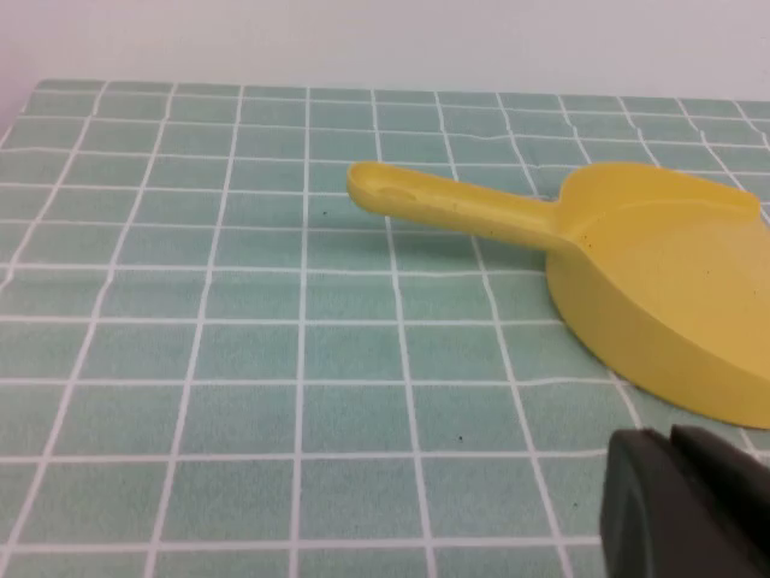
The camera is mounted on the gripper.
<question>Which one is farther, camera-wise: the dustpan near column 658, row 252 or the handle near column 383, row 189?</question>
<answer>The dustpan.</answer>
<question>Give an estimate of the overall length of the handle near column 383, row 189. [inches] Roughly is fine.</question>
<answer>4 inches.</answer>
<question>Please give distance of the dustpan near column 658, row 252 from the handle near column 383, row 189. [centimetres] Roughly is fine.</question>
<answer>18 centimetres.</answer>
